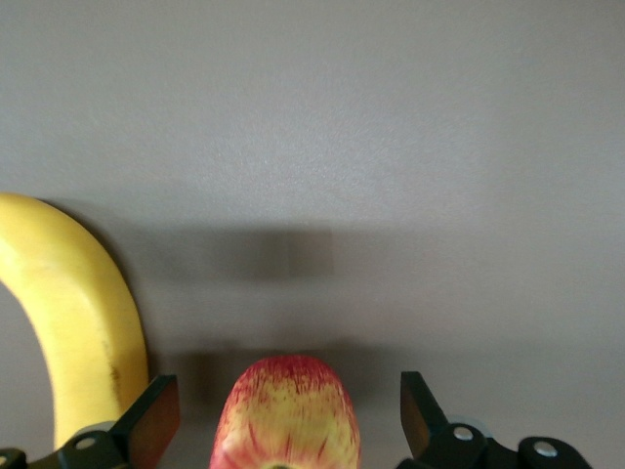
Lining up the fingers on the apple at pixel (x=285, y=421) means moving them 2 mm left and 13 mm down.
The gripper's remaining advance to be level with the banana at pixel (x=79, y=313) is 6 mm.
In the end effector frame, the vertical misalignment between the approach axis and the banana at pixel (x=79, y=313) is 28 mm up.
Compared with the fingertips, the banana at pixel (x=79, y=313) sits off to the side by 95 mm left.
